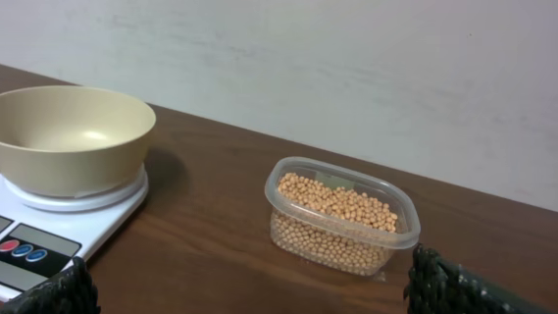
Query: Where should a robot be, left or right of the bowl near column 63, row 134, to push it away from the side edge of the picture it's nearest?
[A] left
[B] right
Result: [A] left
Query: Is the right half of the image free of the part of the white scale near column 10, row 234?
[A] yes
[B] no
Result: [A] yes
